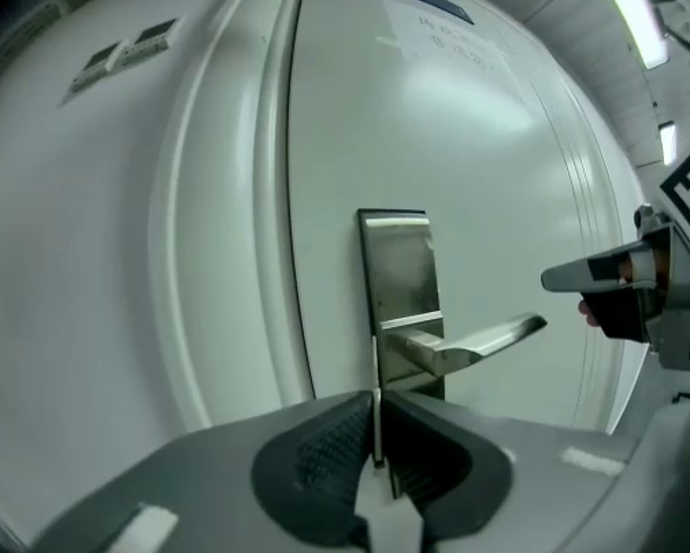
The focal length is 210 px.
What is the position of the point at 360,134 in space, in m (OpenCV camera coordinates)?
(0.012, -0.142, 0.188)

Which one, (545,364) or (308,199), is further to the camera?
(545,364)

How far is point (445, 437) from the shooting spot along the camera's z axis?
5.2 cm

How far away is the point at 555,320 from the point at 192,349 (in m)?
0.464

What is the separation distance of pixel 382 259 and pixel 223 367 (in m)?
0.153

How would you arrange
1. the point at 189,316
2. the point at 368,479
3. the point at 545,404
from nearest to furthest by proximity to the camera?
the point at 189,316 < the point at 368,479 < the point at 545,404

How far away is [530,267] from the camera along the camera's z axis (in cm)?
22.1

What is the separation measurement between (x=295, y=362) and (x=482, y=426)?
0.479ft

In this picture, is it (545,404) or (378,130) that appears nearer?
(378,130)

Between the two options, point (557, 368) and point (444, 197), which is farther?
point (557, 368)

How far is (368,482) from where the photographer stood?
16.0cm

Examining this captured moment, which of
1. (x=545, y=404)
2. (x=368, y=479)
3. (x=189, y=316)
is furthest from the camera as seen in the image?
(x=545, y=404)

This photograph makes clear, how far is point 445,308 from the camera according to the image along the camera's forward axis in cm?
19.2

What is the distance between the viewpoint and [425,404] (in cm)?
7.8

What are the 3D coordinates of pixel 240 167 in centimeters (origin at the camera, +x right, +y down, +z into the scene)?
(-9.0, -9.2, 16.2)

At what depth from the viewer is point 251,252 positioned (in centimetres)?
16.3

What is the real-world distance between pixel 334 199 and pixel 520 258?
249mm

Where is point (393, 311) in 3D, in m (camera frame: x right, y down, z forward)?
(0.040, 0.029, 0.168)

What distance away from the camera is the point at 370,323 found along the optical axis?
0.570 feet

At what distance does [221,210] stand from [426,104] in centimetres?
25.8

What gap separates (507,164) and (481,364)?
283 millimetres

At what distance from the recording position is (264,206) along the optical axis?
0.169m

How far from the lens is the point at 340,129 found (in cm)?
18.5
